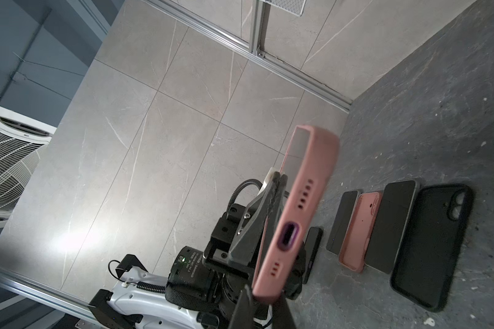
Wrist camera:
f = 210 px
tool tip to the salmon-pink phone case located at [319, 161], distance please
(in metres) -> 0.066 m
